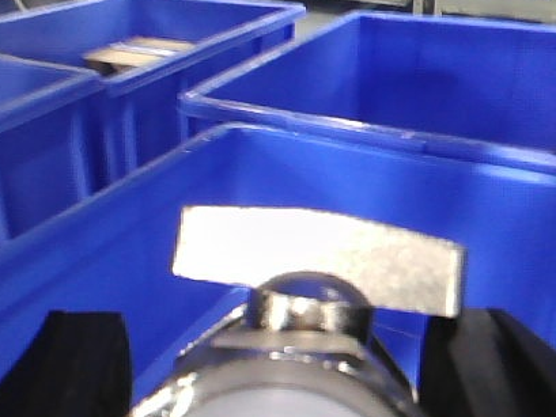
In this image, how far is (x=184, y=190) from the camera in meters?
0.506

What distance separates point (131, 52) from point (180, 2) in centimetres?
11.4

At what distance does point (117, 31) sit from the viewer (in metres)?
1.091

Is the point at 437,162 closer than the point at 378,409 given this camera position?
No

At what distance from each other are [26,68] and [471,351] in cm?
63.9

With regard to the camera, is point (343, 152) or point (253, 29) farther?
point (253, 29)

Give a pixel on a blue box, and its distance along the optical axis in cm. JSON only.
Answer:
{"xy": [545, 279], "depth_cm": 49.5}

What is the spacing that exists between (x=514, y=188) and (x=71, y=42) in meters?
0.756

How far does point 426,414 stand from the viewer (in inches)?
3.96

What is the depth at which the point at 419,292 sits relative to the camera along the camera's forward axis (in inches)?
4.36

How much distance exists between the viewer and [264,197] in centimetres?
57.3

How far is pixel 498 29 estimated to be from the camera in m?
0.848

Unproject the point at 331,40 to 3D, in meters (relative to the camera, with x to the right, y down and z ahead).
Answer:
(0.069, -0.219, 0.854)

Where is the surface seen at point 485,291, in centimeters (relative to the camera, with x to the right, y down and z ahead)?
(16.2, 6.4, 52.3)

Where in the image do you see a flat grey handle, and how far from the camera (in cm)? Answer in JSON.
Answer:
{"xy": [322, 258], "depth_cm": 10.2}

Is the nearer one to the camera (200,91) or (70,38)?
(200,91)

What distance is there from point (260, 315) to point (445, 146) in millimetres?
414

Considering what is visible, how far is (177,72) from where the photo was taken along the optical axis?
2.397ft

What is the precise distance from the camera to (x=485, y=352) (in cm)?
10.4
